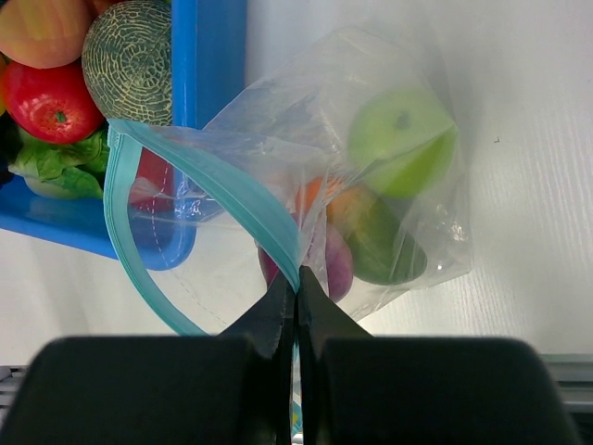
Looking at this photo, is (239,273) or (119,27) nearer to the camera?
(119,27)

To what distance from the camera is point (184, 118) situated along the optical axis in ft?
0.832

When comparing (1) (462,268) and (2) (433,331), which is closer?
(1) (462,268)

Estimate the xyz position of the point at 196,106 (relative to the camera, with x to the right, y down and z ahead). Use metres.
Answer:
(-0.073, -0.085, 0.256)

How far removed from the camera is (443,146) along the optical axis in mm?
264

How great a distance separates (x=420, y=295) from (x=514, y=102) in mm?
181

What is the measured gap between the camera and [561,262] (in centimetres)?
29.1

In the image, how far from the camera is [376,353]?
33 mm

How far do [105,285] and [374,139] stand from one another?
0.433 meters

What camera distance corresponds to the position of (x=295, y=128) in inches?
12.26

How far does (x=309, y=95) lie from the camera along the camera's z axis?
0.316 m

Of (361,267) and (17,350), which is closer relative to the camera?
(361,267)

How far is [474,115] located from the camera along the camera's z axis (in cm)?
29.3

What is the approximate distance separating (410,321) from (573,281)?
137 mm

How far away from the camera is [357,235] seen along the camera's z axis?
0.910 feet

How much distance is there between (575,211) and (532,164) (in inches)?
1.94

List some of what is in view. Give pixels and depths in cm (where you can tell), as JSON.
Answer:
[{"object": "green apple", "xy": [403, 139], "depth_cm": 26.8}, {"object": "zipper", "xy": [214, 177]}]

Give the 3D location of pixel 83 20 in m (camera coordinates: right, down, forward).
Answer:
(-0.171, -0.162, 0.283)
